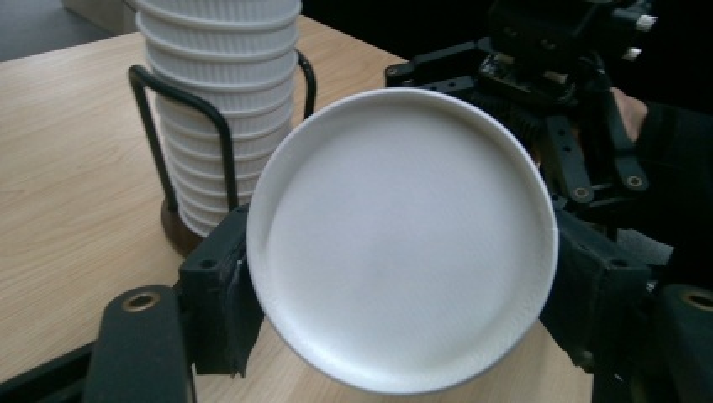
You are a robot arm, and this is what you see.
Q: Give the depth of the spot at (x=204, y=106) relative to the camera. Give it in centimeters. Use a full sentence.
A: Measured from the camera, the spot at (x=204, y=106) is 17.3 cm away.
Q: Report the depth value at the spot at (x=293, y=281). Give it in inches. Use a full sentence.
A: In this image, the depth of the spot at (x=293, y=281) is roughly 3.0 in.
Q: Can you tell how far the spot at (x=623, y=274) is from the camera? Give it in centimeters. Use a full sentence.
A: The z-distance from the camera to the spot at (x=623, y=274) is 6.6 cm.
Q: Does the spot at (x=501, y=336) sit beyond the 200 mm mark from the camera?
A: No.
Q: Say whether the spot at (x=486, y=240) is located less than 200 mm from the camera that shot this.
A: Yes.
